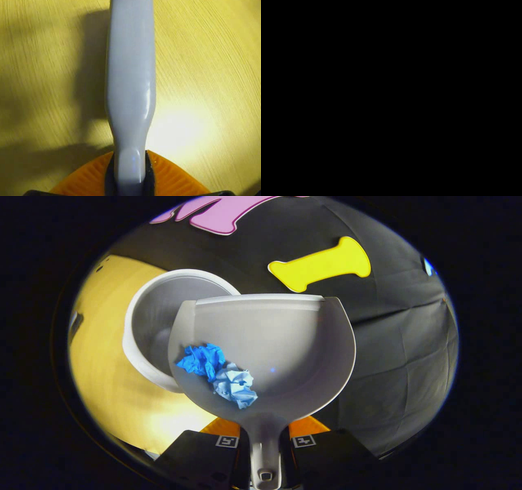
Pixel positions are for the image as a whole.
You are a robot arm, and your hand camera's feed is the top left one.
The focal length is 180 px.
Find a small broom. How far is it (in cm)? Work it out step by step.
Pixel: (130, 69)
Edge pixels: (110, 124), (150, 124)
Span in the image = 150 - 110 = 40 px
Physical span ≈ 2.3 cm
Distance = focal length · physical span / span in the image = 180 · 2.3 / 40 = 10.3 cm
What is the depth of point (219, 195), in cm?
6.3
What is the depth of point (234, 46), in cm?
22.2
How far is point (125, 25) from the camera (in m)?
0.109
